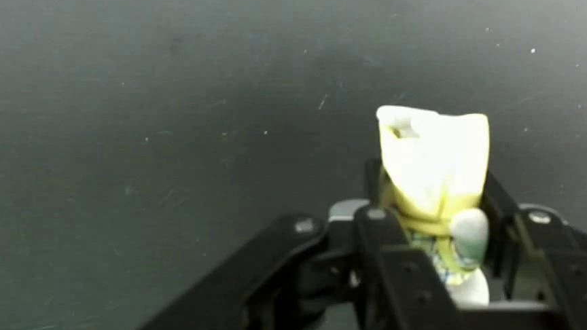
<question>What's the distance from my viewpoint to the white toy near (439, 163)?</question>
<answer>6.1 in</answer>
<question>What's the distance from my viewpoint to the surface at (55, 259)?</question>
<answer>10.6 in</answer>
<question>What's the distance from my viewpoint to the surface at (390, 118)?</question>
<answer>6.6 in</answer>
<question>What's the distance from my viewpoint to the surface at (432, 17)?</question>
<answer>7.8 in</answer>
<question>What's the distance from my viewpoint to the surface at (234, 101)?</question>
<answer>8.8 in</answer>
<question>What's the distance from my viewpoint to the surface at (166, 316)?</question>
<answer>3.7 in</answer>
